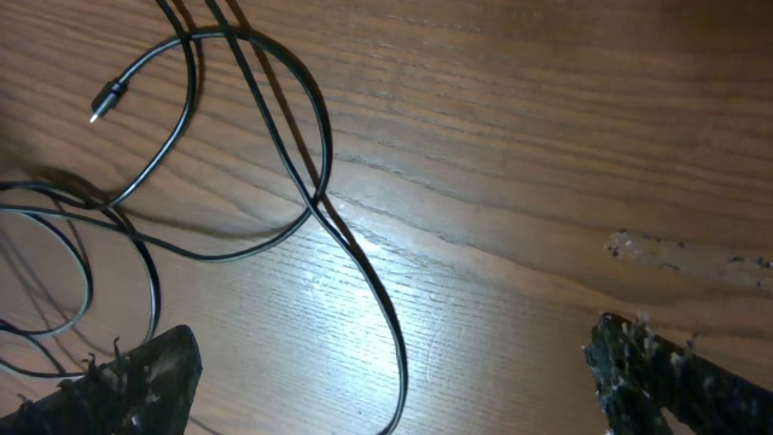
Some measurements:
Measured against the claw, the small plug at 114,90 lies left.
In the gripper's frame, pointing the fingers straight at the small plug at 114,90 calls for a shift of 16.6 cm left and 4.2 cm up.
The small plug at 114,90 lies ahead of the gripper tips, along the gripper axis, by 17.6 cm.
